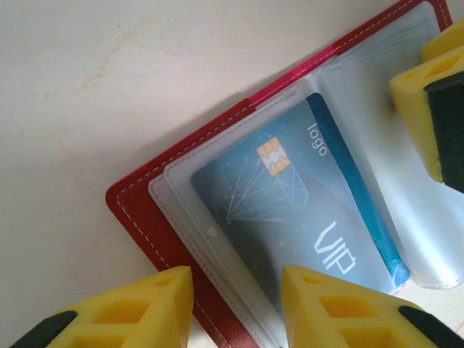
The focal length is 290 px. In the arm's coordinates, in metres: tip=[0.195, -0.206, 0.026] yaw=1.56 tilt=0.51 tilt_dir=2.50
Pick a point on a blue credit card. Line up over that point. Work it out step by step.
Blue credit card: at (286, 193)
Going straight down, the gripper lands at: (235, 277)
Gap right in the image ≈ 0.018 m
Gap up in the image ≈ 0.027 m
Image right, in the arm's axes = (cos(yaw), sin(yaw)) = (cos(1.56), sin(1.56)) = (0.011, 1.000)
Image up, in the arm's axes = (-sin(yaw), cos(yaw)) = (-1.000, 0.011)
Move = gap right × image right + gap up × image up = 0.018 × (0.011, 1.000) + 0.027 × (-1.000, 0.011) = (-0.027, 0.018) m
Target = tip + move = (0.195, -0.206) + (-0.027, 0.018) = (0.168, -0.188) m
Length of the move = √((-0.027)² + 0.018²) = 0.032 m
Already lined up (within 0.02 m)? 0.032 ≥ 0.02, so no
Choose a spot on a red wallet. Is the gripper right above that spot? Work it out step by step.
Red wallet: at (129, 201)
Going straight down, the gripper lands at: (235, 277)
Gap right in the image ≈ -0.032 m
Gap up in the image ≈ 0.027 m
Image right, in the arm's axes = (cos(yaw), sin(yaw)) = (cos(1.56), sin(1.56)) = (0.011, 1.000)
Image up, in the arm's axes = (-sin(yaw), cos(yaw)) = (-1.000, 0.011)
Move = gap right × image right + gap up × image up = -0.032 × (0.011, 1.000) + 0.027 × (-1.000, 0.011) = (-0.027, -0.032) m
Target = tip + move = (0.195, -0.206) + (-0.027, -0.032) = (0.168, -0.238) m
Length of the move = √((-0.027)² + (-0.032)²) = 0.042 m
Lined up (within 0.02 m)? 0.042 ≥ 0.02, so no
